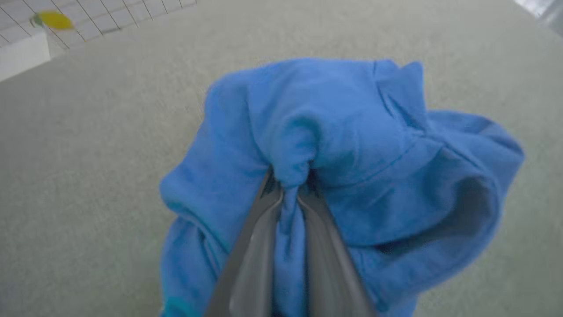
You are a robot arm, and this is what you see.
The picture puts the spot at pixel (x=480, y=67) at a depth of 22.3 centimetres.
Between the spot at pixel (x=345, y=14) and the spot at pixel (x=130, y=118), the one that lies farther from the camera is the spot at pixel (x=345, y=14).
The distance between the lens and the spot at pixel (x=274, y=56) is 20.1 centimetres.
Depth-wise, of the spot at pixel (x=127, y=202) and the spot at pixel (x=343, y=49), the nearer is the spot at pixel (x=127, y=202).
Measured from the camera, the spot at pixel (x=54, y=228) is 12.7 centimetres away.
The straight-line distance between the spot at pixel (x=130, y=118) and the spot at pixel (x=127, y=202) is 6.5 centimetres.
